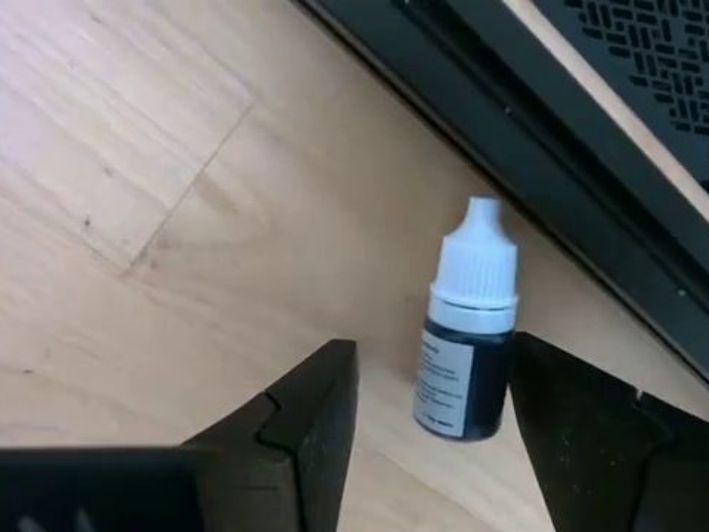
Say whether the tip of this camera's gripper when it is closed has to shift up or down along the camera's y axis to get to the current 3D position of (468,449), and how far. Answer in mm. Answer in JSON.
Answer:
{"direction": "down", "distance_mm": 25}

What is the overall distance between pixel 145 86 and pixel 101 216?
26 mm

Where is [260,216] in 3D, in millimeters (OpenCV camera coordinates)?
(-19, -10, 97)

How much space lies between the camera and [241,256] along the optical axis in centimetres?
9.8

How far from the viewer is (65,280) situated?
0.098 m

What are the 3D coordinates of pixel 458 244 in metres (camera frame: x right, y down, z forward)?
(0.020, -0.004, 0.091)

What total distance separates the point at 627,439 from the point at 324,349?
0.178 ft

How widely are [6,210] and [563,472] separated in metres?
0.111

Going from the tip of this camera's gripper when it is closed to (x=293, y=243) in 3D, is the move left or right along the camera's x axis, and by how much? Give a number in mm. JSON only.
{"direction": "left", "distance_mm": 31}

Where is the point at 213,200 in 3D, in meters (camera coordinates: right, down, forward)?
(-0.027, -0.013, 0.095)

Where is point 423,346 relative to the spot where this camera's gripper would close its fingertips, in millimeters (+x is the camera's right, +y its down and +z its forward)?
(-4, -2, -10)

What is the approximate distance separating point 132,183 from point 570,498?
9.6 cm

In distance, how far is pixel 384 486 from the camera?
0.114 meters

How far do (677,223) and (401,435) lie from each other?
0.077 m

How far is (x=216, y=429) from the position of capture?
6.4 cm

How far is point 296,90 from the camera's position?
0.092 metres

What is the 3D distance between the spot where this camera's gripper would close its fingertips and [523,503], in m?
0.048

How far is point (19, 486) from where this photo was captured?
0.037 meters

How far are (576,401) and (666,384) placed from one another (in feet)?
0.191

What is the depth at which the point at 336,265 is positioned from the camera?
100 mm

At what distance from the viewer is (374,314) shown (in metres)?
0.103

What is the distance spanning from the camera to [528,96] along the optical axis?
90 millimetres
